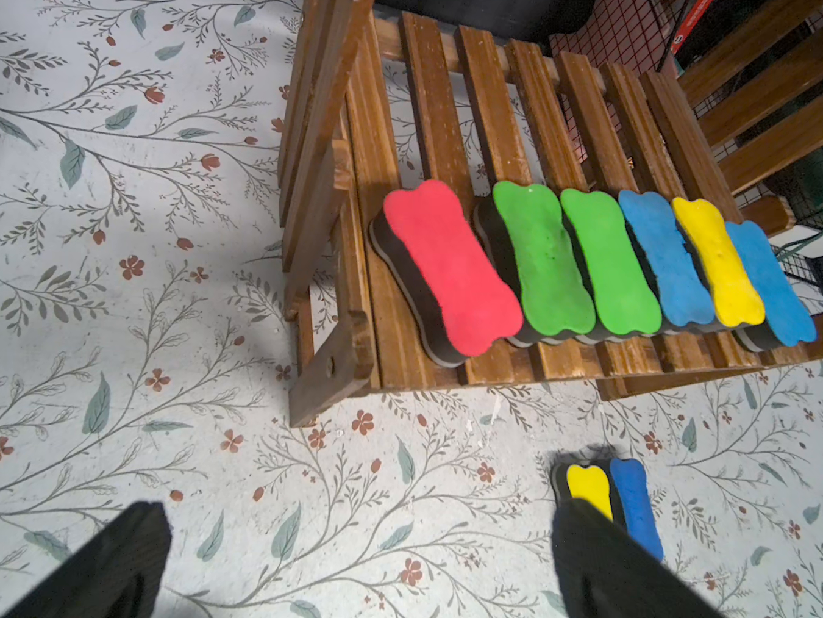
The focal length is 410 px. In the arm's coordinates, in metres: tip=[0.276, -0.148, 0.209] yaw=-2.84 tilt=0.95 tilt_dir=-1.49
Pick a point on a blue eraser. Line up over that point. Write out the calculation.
Blue eraser: pixel (685, 299)
Where the gripper would land: (267, 505)
Gap right in the image ~ 0.174 m
Gap up in the image ~ 0.083 m
Image right, in the arm's axes = (cos(yaw), sin(yaw)) = (cos(-2.84), sin(-2.84)) = (-0.955, -0.297)
Image up, in the arm's axes = (-sin(yaw), cos(yaw)) = (0.297, -0.955)
Move = gap right * image right + gap up * image up = 0.174 * (-0.955, -0.297) + 0.083 * (0.297, -0.955) = (-0.142, -0.131) m
Target = tip + move = (0.276, -0.148) + (-0.142, -0.131) = (0.134, -0.279) m
Length of the move = sqrt((-0.142)**2 + (-0.131)**2) = 0.193 m
Lined up before moving (within 0.02 m)? 0.193 >= 0.02, so no
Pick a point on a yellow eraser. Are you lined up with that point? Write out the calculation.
Yellow eraser: pixel (738, 302)
Where the gripper would land: (267, 505)
Gap right in the image ~ 0.211 m
Gap up in the image ~ 0.087 m
Image right, in the arm's axes = (cos(yaw), sin(yaw)) = (cos(-2.84), sin(-2.84)) = (-0.955, -0.297)
Image up, in the arm's axes = (-sin(yaw), cos(yaw)) = (0.297, -0.955)
Move = gap right * image right + gap up * image up = 0.211 * (-0.955, -0.297) + 0.087 * (0.297, -0.955) = (-0.176, -0.146) m
Target = tip + move = (0.276, -0.148) + (-0.176, -0.146) = (0.100, -0.294) m
Length of the move = sqrt((-0.176)**2 + (-0.146)**2) = 0.229 m
Lined up (within 0.02 m)? 0.229 >= 0.02, so no
